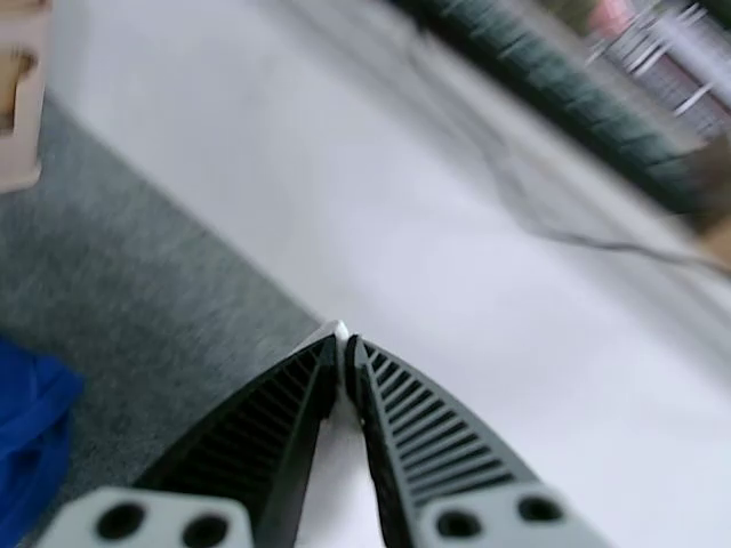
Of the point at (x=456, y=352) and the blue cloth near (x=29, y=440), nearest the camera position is the blue cloth near (x=29, y=440).
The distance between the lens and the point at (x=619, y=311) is 35.7 centimeters.
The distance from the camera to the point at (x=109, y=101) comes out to 45.3 centimeters.
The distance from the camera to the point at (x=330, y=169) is 39.6 centimeters.
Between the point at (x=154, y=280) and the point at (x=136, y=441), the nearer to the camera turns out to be the point at (x=136, y=441).
